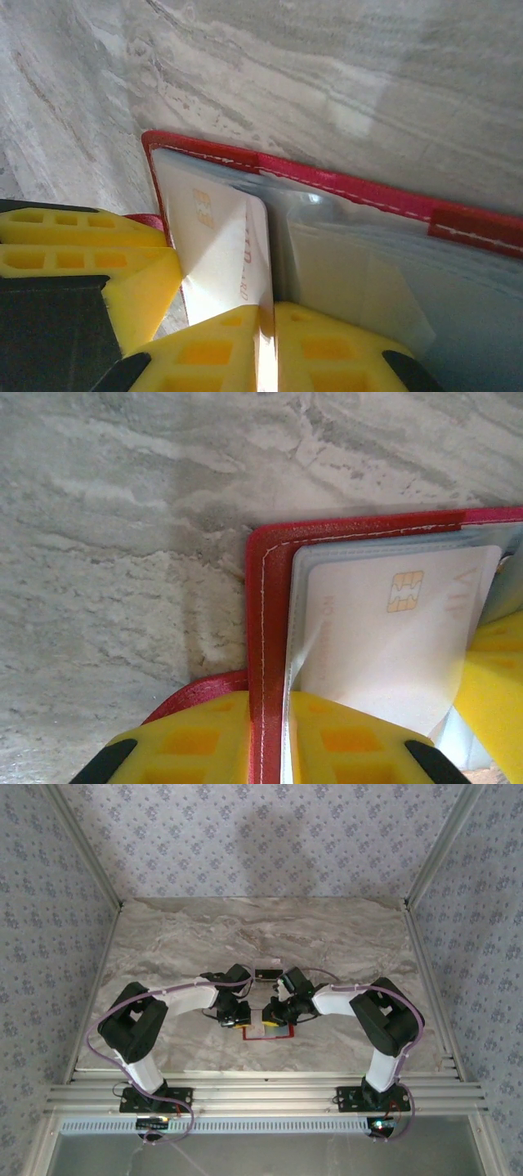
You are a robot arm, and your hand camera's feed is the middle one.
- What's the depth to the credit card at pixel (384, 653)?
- 0.090m
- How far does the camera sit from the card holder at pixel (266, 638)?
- 0.081m
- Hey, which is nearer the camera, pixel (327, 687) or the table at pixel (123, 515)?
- the table at pixel (123, 515)
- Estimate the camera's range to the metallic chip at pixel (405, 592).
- 0.083m
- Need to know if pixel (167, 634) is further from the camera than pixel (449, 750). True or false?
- false
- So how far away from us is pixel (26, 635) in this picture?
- 0.068m
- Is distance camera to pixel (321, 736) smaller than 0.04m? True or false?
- false
